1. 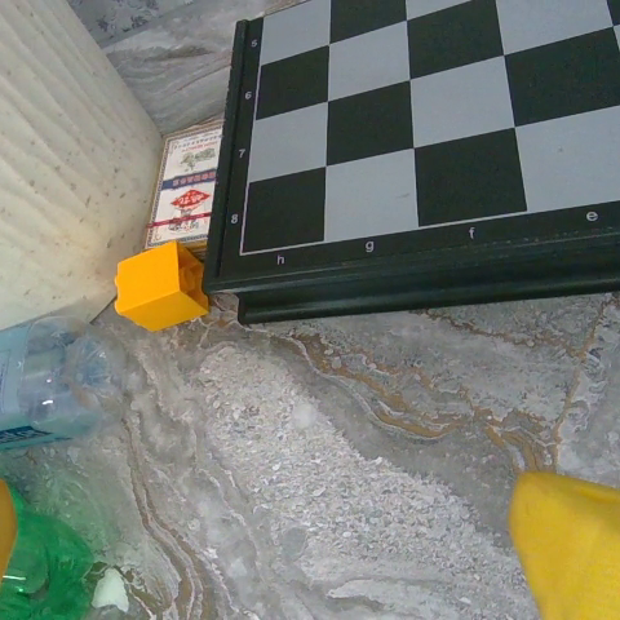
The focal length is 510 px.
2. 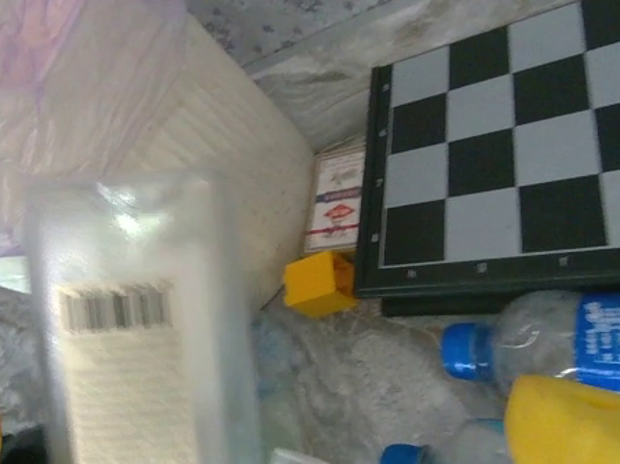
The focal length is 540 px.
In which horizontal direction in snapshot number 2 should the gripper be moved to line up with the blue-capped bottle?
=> right
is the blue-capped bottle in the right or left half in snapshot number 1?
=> left
